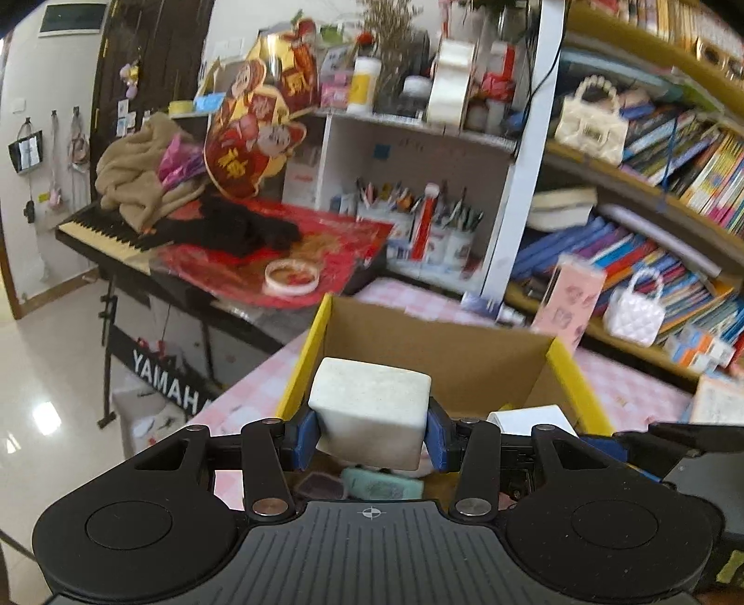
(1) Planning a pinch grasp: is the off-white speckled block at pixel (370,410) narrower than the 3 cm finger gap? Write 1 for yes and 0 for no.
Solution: 0
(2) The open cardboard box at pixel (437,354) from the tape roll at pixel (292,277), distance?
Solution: 27.4 cm
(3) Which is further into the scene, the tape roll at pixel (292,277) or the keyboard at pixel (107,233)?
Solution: the keyboard
